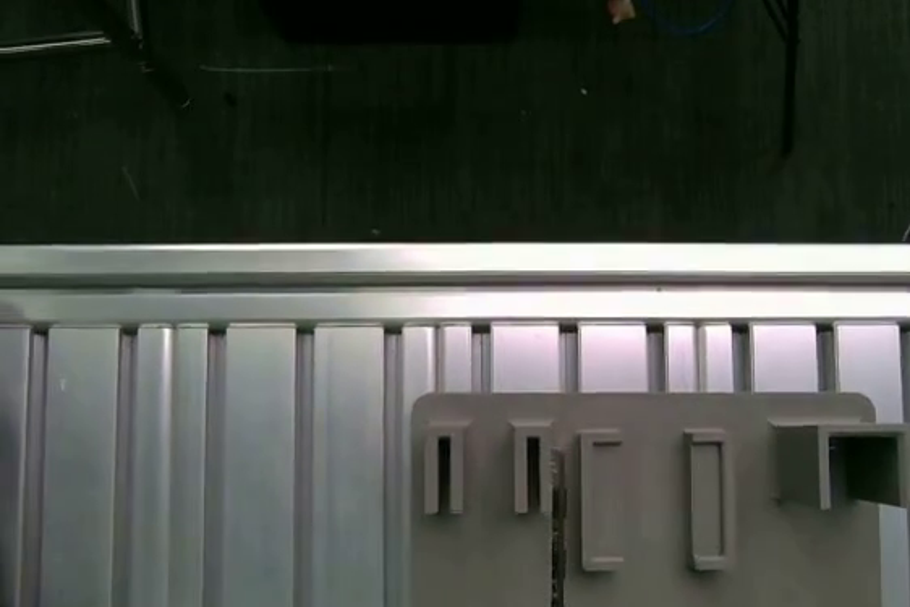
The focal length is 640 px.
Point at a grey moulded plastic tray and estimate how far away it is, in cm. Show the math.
Location: (724, 552)
Edges: (412, 574), (880, 574)
Span in pixels = 880 − 412 = 468 px
Real span ≈ 20.6 cm
Depth = focal length × real span / span in pixels = 640 × 20.6 / 468 = 28.2 cm
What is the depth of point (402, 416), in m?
0.286
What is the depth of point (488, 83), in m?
1.106
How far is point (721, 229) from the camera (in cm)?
110.3
